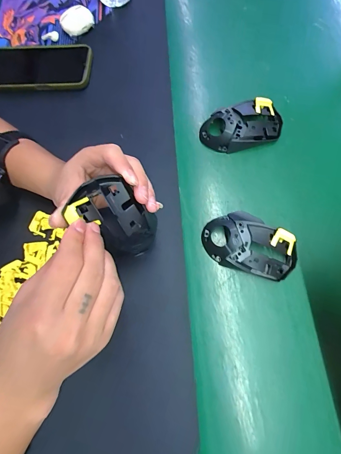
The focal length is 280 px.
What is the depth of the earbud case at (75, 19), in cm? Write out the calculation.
Edge pixels: (62, 28), (91, 13)
Real size ~ 5.6 cm
Size in the image = sqrt((91 - 62)**2 + (28 - 13)**2) = 33 px
Distance = focal length * real size / size in the image = 280 * 5.6 / 33 = 47.5 cm
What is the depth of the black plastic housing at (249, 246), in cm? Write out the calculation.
Edge pixels: (202, 229), (297, 261)
Real size ~ 12.5 cm
Size in the image = sqrt((297 - 202)**2 + (261 - 229)**2) = 100 px
Distance = focal length * real size / size in the image = 280 * 12.5 / 100 = 35.0 cm
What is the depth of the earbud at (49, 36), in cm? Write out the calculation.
Edge pixels: (41, 36), (59, 38)
Real size ~ 3.0 cm
Size in the image = sqrt((59 - 41)**2 + (38 - 36)**2) = 18 px
Distance = focal length * real size / size in the image = 280 * 3.0 / 18 = 46.7 cm
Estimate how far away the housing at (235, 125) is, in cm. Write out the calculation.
Edge pixels: (200, 141), (280, 115)
Real size ~ 12.0 cm
Size in the image = sqrt((280 - 200)**2 + (141 - 115)**2) = 84 px
Distance = focal length * real size / size in the image = 280 * 12.0 / 84 = 40.0 cm
